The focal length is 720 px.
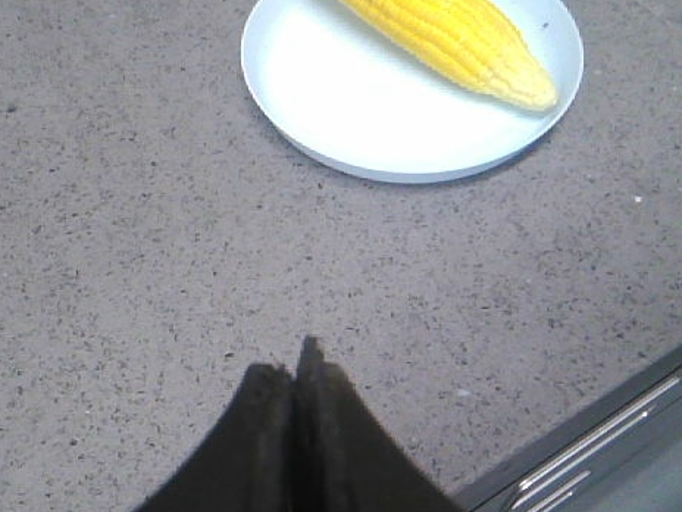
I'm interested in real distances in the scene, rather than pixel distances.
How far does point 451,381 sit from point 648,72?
221 mm

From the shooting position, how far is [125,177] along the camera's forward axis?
1.216 ft

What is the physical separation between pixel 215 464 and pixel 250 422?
0.043 feet

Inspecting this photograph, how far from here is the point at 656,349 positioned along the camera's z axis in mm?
319

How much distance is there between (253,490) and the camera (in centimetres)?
7.9

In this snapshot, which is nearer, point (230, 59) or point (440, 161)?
point (440, 161)

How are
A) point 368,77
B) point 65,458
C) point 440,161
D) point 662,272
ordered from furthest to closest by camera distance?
point 368,77 > point 440,161 > point 662,272 > point 65,458

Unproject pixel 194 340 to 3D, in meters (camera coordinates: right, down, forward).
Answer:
(-0.065, 0.038, 0.319)

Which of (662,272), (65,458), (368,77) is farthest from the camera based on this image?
(368,77)

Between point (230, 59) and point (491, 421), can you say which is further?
point (230, 59)

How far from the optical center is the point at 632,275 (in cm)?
33.9

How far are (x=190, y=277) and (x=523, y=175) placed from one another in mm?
174

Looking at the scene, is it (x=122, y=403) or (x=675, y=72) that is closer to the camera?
(x=122, y=403)

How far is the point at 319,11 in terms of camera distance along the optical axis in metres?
0.432

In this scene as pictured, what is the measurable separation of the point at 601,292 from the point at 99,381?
22.7cm

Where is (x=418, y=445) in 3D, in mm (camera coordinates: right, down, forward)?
(31, 76, 295)

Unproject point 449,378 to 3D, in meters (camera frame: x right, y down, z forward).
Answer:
(0.046, 0.052, 0.310)

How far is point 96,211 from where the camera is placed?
1.177 ft

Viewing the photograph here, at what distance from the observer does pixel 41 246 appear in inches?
13.64

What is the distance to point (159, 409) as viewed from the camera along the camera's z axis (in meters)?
0.302

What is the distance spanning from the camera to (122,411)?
0.988 ft

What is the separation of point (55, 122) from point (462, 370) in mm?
256

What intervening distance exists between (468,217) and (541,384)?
89 millimetres
